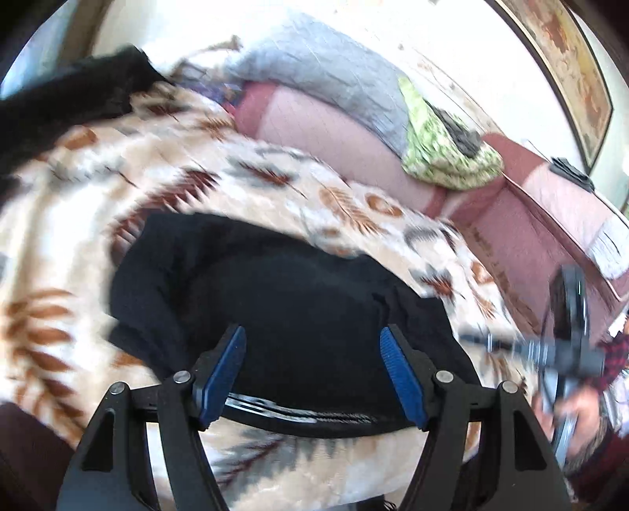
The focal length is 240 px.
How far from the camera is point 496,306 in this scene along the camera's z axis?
1.656 feet

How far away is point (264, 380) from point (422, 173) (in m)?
0.728

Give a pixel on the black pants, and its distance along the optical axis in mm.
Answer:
(283, 291), 198 mm

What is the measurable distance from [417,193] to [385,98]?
341mm

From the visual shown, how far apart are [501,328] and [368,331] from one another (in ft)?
1.438

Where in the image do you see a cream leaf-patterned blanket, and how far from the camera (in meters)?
(118, 165), 0.211 meters

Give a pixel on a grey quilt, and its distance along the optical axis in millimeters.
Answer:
(326, 75), 524 millimeters

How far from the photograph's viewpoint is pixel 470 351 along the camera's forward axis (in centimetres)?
30.9

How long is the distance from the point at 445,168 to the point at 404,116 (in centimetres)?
20.4

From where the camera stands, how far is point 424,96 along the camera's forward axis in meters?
0.768

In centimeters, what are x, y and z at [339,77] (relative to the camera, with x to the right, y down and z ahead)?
(7.5, -52.3, 52.9)

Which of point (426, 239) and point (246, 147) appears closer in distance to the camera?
point (246, 147)

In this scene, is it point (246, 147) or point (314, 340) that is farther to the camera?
point (246, 147)

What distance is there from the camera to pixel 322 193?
0.470 metres

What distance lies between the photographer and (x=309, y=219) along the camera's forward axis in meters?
0.367

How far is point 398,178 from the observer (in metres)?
0.723

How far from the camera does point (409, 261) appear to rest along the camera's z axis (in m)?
0.434

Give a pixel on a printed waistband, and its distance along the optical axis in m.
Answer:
[275,409], 0.139 m

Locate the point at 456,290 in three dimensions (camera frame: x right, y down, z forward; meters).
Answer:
(0.296, 0.057, 0.436)

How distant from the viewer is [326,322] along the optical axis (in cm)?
20.1

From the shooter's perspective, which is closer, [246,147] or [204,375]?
[204,375]

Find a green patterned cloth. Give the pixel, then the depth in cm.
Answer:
[444, 153], 58.6 cm
